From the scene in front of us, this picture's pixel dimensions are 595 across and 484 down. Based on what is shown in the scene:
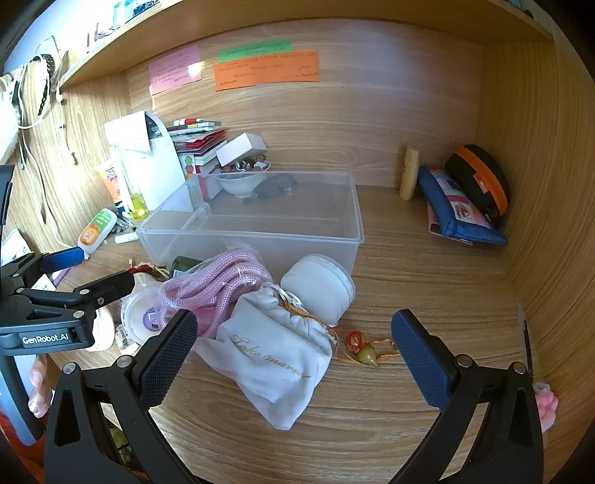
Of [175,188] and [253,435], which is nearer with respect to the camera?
[253,435]

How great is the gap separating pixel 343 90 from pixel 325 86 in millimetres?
31

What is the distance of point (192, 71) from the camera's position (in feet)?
1.110

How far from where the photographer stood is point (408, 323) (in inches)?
3.42

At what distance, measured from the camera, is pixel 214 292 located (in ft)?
0.629

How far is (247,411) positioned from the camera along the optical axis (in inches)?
5.98

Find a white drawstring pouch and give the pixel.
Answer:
(271, 361)

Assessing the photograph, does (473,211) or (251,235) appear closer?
(251,235)

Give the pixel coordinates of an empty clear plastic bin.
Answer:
(260, 223)

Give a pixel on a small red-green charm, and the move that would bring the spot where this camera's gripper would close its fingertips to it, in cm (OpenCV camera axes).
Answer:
[364,352], offset (6.0, 5.3, 4.9)

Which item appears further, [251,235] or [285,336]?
[251,235]

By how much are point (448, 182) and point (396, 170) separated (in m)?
0.125

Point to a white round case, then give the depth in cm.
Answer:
(319,286), 19.0 cm

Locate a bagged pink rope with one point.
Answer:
[219, 286]

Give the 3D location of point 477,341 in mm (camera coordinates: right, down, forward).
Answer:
(196, 100, 172)

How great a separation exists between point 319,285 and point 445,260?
0.206m

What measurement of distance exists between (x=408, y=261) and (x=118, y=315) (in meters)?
0.387

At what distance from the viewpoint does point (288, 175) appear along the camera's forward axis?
1.083 feet

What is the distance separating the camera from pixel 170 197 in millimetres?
292

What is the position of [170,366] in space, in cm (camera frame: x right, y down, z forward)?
(-4.9, 4.7, 7.2)

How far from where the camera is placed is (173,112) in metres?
0.405

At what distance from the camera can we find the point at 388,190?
0.430 metres
